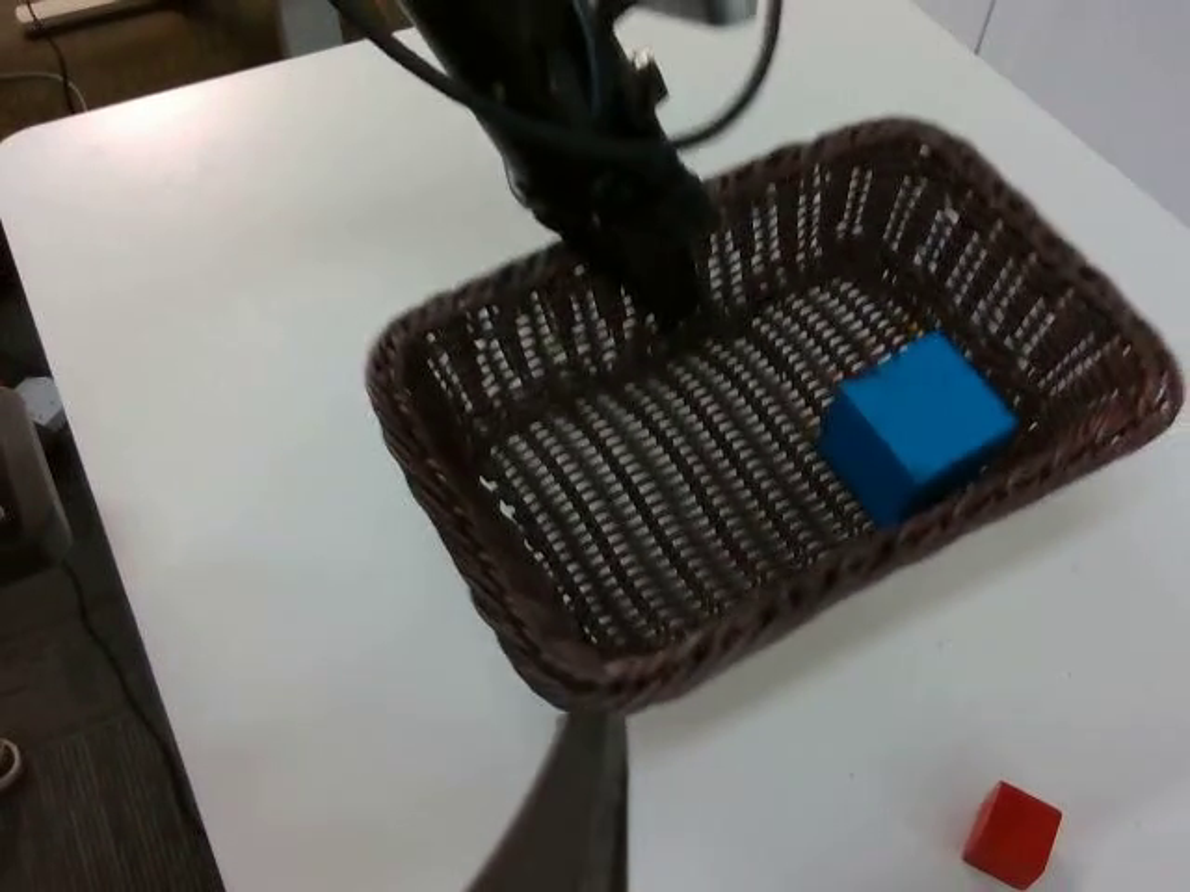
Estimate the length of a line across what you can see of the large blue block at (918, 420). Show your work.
Real size ~ 8.3 cm
Edge pixels: (843, 480), (977, 374)
Apparent size = sqrt((977 - 843)**2 + (480 - 374)**2) = 171 px
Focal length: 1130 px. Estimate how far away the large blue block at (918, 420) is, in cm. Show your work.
Distance from the camera = focal length * real size / apparent size = 1130 * 8.3 / 171 = 54.8 cm
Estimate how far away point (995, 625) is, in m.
0.569
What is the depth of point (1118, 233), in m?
0.750
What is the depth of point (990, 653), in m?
0.560
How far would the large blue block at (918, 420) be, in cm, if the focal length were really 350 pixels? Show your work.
Distance from the camera = focal length * real size / apparent size = 350 * 8.3 / 171 = 17.0 cm
